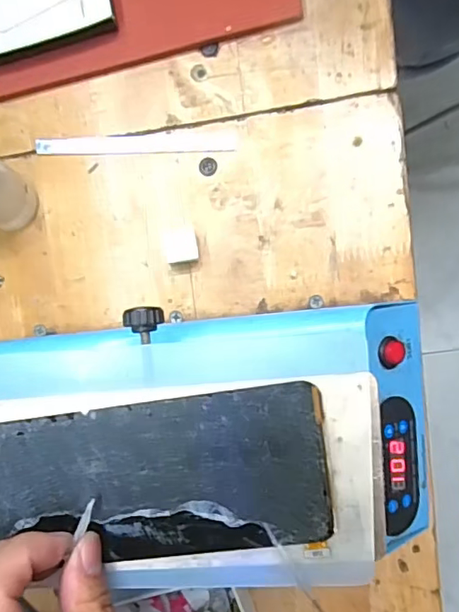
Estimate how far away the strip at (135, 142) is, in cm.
33.8
